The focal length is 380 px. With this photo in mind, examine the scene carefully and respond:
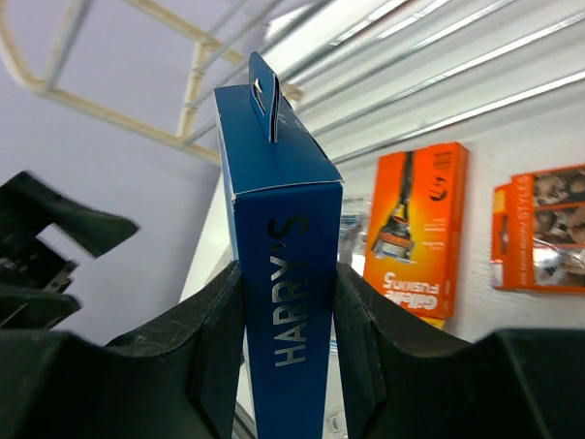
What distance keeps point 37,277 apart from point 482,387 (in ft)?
1.244

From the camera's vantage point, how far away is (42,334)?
0.035 meters

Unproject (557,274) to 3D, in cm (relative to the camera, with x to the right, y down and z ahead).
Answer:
(20.0, 4.2, 28.6)

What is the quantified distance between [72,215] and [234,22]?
25.90 inches

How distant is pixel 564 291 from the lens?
28.3 cm

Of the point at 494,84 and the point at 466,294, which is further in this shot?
the point at 494,84

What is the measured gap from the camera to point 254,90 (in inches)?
6.14

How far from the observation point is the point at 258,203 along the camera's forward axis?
10.9 centimetres

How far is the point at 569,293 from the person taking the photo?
0.958 feet

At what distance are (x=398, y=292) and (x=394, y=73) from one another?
295mm

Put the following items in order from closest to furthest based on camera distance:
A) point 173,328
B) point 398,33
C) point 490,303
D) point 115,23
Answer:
point 173,328 < point 490,303 < point 398,33 < point 115,23

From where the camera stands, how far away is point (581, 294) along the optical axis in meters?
0.287

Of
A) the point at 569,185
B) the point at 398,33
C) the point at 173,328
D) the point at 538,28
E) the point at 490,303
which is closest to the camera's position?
the point at 173,328

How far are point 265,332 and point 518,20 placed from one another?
1.397 feet

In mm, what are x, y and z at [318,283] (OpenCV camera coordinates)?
(9, 22, 131)

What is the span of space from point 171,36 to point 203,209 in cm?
36.4

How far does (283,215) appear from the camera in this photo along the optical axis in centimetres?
11.4

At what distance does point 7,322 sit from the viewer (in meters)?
0.270

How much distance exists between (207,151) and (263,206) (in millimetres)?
436

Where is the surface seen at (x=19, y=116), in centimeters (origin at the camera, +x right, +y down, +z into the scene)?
(-46.1, -17.3, 63.4)

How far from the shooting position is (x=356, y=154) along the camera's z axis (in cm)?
51.4

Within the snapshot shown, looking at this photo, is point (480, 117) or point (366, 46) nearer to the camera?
point (480, 117)
